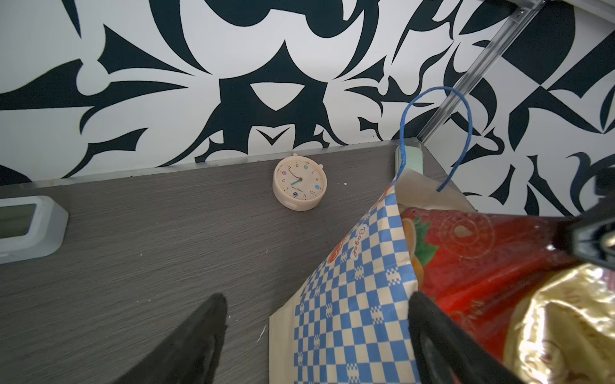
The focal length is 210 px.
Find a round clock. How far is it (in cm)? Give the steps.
Pixel: (300, 188)
Edges: (293, 210), (305, 157)
Span in pixels = √((305 − 293)² + (210 − 157)²) = 54 px
True span ≈ 13.3 cm
Distance = focal length × true span ÷ span in pixels = 210 × 13.3 ÷ 54 = 51.7 cm
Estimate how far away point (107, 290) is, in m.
0.316
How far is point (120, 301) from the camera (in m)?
0.313
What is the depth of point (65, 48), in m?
0.284
